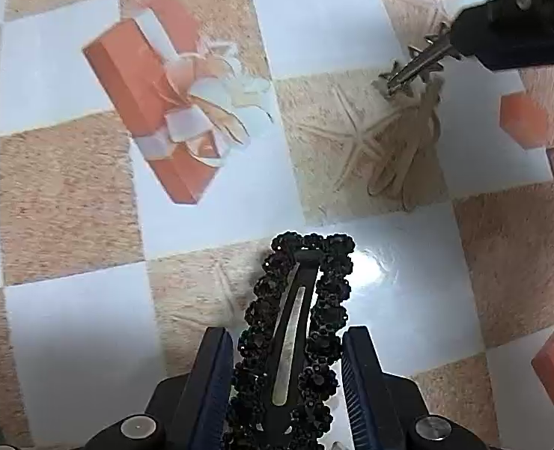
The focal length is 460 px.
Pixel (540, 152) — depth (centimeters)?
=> 20.0cm
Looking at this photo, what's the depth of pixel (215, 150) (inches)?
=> 7.3in
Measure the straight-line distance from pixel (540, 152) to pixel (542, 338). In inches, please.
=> 3.6in
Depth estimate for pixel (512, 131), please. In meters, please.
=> 0.201m
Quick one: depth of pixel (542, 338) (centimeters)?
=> 18.1cm
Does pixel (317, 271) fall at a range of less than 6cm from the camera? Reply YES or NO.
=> NO
